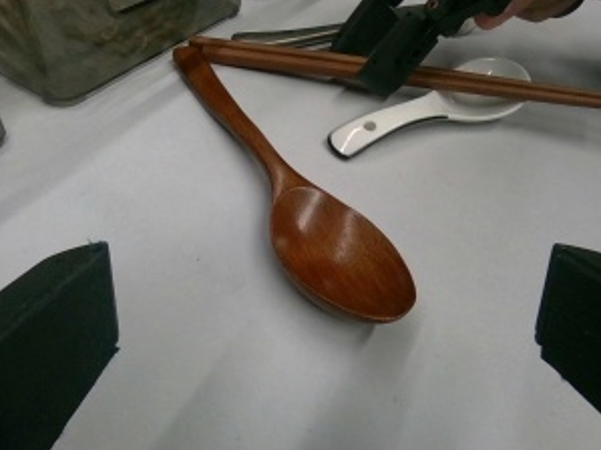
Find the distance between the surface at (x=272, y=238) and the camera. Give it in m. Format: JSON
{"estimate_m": 0.16}
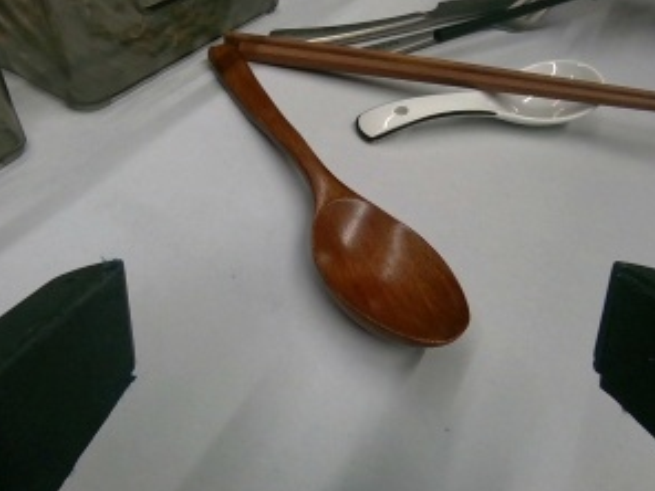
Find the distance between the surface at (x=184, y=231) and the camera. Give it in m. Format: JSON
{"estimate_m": 0.17}
